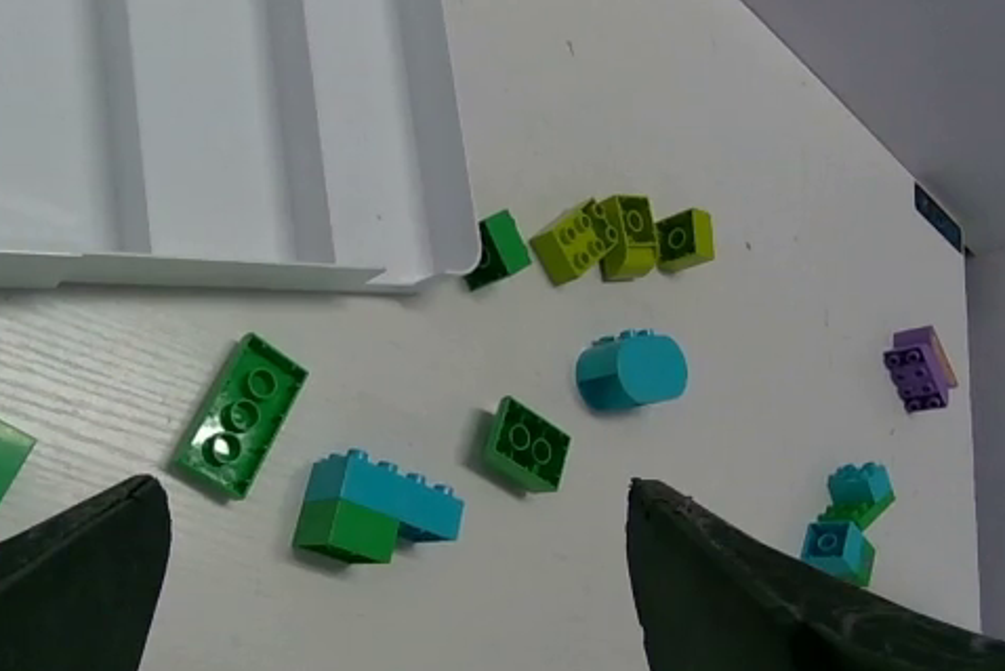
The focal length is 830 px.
Compared to the dark green plastic brick at column 526, row 449, is the white tray at column 34, row 89 more to the left or to the right in this photo? Return JSON.
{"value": "left"}

To get the white tray at column 34, row 89 onto the dark green plastic brick at column 526, row 449, is the required image direction down or up? Return JSON.
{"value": "down"}

So the gripper opens to 1.5 centimetres. Is the dark green plastic brick at column 526, row 449 narrow enough for it? Return JSON.
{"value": false}

